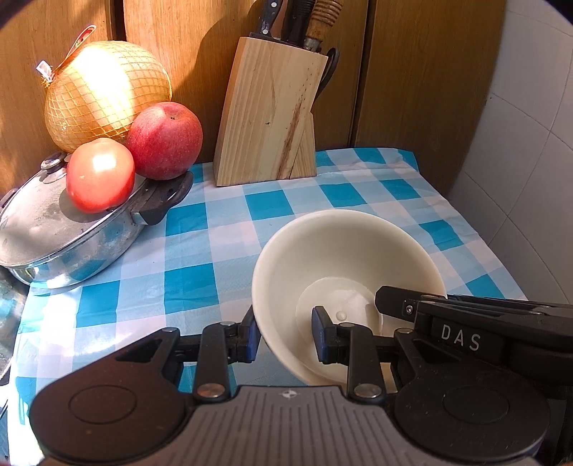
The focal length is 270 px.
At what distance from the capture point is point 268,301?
0.134 metres

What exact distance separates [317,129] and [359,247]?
344mm

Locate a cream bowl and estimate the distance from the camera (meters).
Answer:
(343, 258), 0.179 meters

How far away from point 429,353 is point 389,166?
17.70 inches

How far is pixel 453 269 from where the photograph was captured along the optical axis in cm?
29.3

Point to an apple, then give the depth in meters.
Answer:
(165, 140), 0.218 meters

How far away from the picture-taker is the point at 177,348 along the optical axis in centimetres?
8.7

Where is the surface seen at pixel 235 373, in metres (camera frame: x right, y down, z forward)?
(-0.045, 0.103, 0.201)

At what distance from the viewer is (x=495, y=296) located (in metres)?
0.263

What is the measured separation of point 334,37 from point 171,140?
12.18 inches

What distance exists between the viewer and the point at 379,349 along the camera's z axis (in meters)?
0.093

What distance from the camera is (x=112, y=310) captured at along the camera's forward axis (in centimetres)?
22.8

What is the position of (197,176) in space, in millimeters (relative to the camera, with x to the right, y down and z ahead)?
(-148, -116, 401)

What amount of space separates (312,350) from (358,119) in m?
0.433

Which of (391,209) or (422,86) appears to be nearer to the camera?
(391,209)

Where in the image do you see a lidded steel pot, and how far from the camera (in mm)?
(72, 240), 180 mm

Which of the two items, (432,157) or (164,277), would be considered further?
(432,157)

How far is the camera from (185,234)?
12.21 inches

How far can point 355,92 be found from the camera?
405mm

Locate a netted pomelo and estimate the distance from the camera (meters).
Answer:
(104, 93), 0.180 meters

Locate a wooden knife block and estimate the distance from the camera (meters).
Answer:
(269, 114), 0.323 meters

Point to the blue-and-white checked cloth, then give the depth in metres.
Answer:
[222,229], 0.319 metres

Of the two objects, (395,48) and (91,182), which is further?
(395,48)
